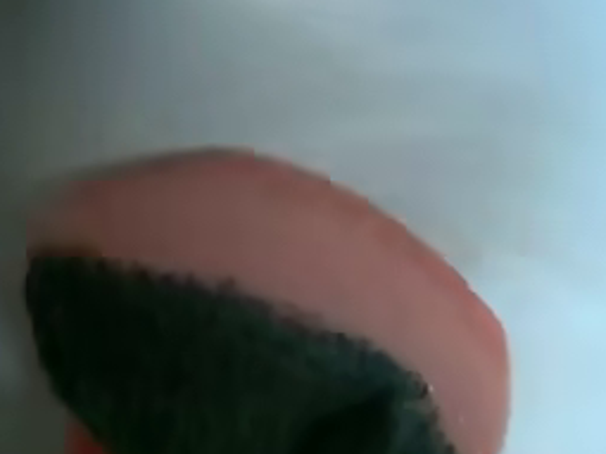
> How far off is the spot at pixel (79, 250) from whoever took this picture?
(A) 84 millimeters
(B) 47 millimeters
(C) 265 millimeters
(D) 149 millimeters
(A)
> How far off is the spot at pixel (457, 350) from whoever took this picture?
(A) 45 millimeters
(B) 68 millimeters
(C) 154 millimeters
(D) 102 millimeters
(D)
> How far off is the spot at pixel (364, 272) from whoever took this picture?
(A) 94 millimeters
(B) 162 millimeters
(A)
